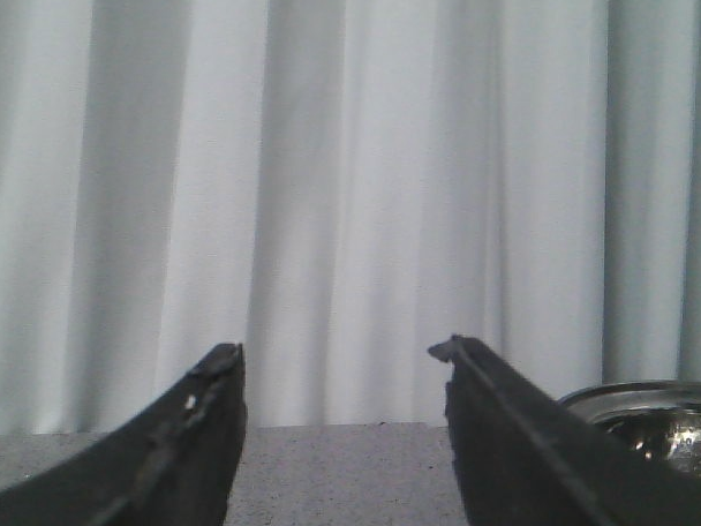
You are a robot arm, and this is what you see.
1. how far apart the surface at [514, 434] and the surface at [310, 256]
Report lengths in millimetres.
Around 587 mm.
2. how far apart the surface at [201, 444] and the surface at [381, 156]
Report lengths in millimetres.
Around 573 mm.
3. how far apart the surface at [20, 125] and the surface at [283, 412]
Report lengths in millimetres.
Around 417 mm.
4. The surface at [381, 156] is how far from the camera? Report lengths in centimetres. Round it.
It's roughly 63 cm from the lens.
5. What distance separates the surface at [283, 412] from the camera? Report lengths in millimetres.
Around 660 mm.
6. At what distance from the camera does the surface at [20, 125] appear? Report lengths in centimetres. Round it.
59 cm from the camera.
